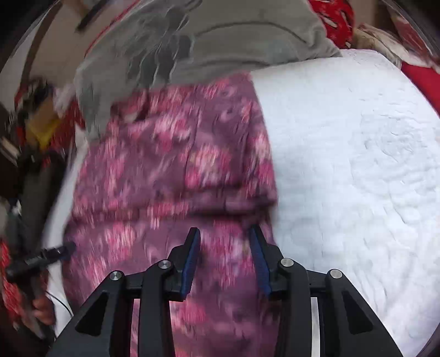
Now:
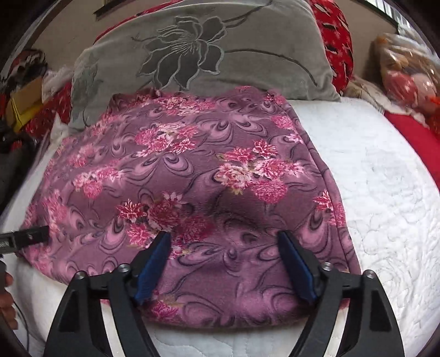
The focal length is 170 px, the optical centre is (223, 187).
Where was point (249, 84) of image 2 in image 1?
[228, 61]
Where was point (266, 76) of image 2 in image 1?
[243, 48]
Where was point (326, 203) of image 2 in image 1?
moved
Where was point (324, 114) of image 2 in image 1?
[316, 76]
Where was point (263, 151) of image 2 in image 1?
moved
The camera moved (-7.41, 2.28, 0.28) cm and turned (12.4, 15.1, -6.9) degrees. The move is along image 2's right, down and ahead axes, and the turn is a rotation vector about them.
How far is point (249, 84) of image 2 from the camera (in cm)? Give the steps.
In image 1: (228, 61)
Lens distortion: too large to triangulate
Depth by eye: about 23.5 cm
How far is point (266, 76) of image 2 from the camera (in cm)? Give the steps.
In image 1: (243, 48)
Lens distortion: too large to triangulate
Depth by eye: about 22.6 cm
